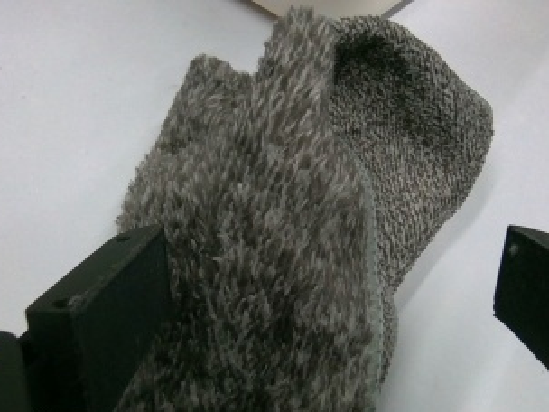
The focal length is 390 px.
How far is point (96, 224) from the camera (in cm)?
15.7
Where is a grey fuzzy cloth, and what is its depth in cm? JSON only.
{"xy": [309, 168], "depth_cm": 10.5}
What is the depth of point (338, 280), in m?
0.110
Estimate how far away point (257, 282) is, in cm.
9.6
